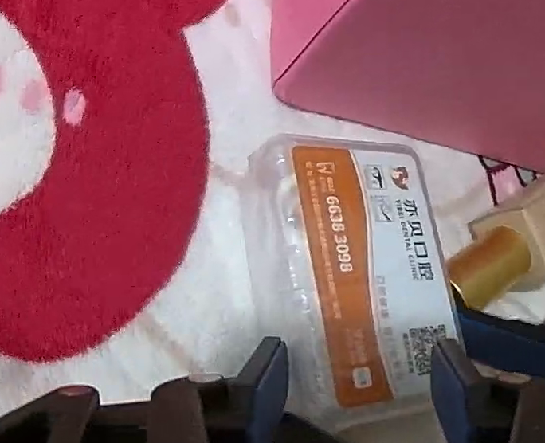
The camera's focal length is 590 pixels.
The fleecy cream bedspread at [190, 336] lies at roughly 172 millimeters from the camera.
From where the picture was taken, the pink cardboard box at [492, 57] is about 185 millimeters away.
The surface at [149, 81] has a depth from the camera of 196 millimeters.
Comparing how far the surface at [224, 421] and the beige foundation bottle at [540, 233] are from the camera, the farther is the beige foundation bottle at [540, 233].
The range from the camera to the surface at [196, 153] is 196 millimeters.
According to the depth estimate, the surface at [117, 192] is 178 millimeters from the camera.
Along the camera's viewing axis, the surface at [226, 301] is 181 millimeters out.
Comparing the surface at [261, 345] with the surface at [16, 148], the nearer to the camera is the surface at [261, 345].
